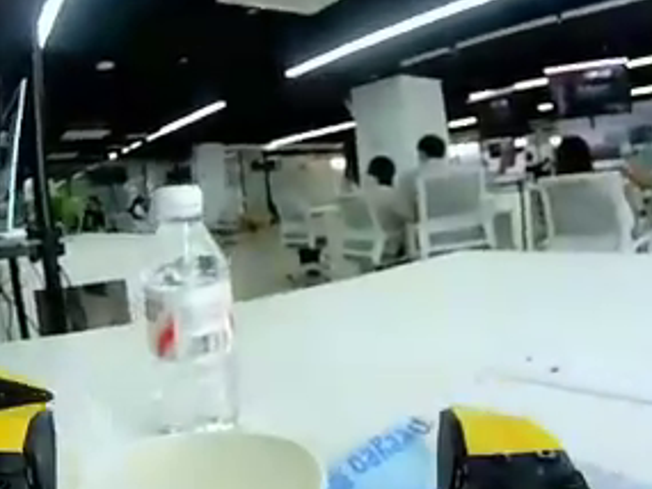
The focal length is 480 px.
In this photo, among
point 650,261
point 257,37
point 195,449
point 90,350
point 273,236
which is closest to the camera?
point 195,449

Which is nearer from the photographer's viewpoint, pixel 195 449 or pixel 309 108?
pixel 195 449

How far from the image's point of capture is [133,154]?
5283 mm

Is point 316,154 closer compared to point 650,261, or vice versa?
point 650,261

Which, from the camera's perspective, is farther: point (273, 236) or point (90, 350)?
point (273, 236)

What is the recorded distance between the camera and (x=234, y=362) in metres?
0.344

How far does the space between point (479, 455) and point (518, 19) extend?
5.948 meters

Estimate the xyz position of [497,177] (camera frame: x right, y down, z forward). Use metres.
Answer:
(1.378, -0.503, 3.684)

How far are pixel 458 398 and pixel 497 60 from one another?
233.30 inches

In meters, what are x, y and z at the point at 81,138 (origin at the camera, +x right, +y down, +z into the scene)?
(-2.875, -1.247, 5.139)

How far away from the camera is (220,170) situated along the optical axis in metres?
5.488

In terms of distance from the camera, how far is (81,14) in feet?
11.959

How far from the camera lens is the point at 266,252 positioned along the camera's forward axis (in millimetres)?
5396

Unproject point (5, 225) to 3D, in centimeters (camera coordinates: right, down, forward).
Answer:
(-48.1, -2.1, 62.2)

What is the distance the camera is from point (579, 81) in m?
2.942

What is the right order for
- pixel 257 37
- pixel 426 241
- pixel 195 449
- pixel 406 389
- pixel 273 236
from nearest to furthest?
pixel 195 449, pixel 406 389, pixel 426 241, pixel 257 37, pixel 273 236

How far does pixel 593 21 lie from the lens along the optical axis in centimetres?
468.4

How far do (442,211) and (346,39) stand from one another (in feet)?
8.974

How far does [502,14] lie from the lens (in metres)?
4.819

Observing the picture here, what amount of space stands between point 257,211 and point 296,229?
51.9cm

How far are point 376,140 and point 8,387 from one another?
5578mm

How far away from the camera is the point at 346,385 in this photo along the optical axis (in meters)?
0.417

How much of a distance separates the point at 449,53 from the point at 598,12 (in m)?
2.014
